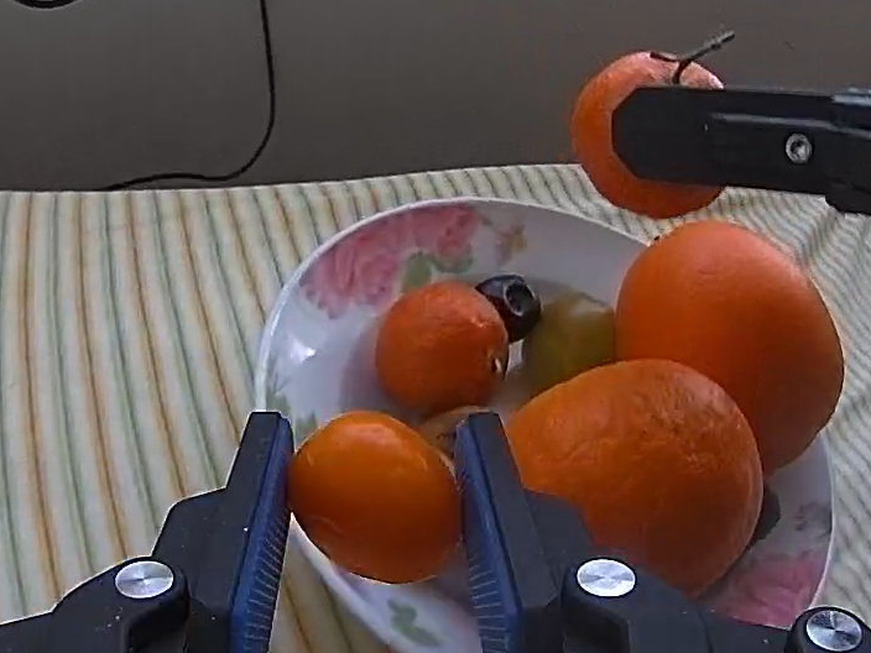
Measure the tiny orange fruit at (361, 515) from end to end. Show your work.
Actual size ~ 2.2 cm
Opposite edges: (324, 553), (431, 446)
Size in the image = sqrt((431 - 324)**2 + (553 - 446)**2) = 151 px
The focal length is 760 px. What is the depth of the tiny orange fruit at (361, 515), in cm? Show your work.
Depth = focal length * actual size / size in the image = 760 * 2.2 / 151 = 11.1 cm
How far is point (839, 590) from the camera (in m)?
0.199
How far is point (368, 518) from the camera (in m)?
0.101
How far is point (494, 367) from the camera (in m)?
0.207
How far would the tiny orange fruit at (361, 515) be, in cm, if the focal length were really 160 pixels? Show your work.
Depth = focal length * actual size / size in the image = 160 * 2.2 / 151 = 2.3 cm
